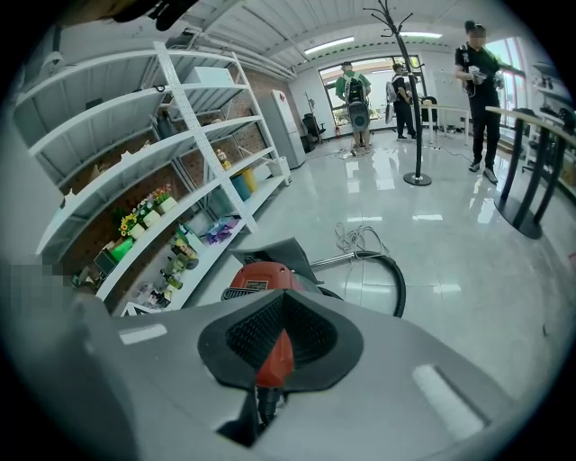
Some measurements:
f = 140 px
Depth estimate for point (x=230, y=112), please. No need to be exact. Reply in plain English.
From where the picture was taken, point (x=230, y=112) is about 6 feet away.
Depth estimate for the vacuum cleaner at pixel (x=261, y=278), please. No need to be exact. Reply in plain English.
From where the picture was taken, the vacuum cleaner at pixel (x=261, y=278) is about 1 foot away.
Depth estimate for point (x=322, y=150), please. No need to be exact. Reply in plain English.
From where the picture was taken, point (x=322, y=150) is about 10 feet away.
Depth estimate for point (x=231, y=145), please. No need to be exact. Reply in plain English.
From where the picture was taken, point (x=231, y=145) is about 6 feet away.
Depth estimate for point (x=383, y=264), please. No need to be exact. Reply in plain English.
From where the picture was taken, point (x=383, y=264) is about 2 feet away.
Depth estimate for point (x=208, y=130), please. No need to be exact. Reply in plain English.
From where the picture was taken, point (x=208, y=130) is about 3 feet away.
Say the depth of point (x=164, y=247). No need to be exact. Reply in plain English.
Relative to the camera, point (x=164, y=247) sits at a depth of 3 feet.
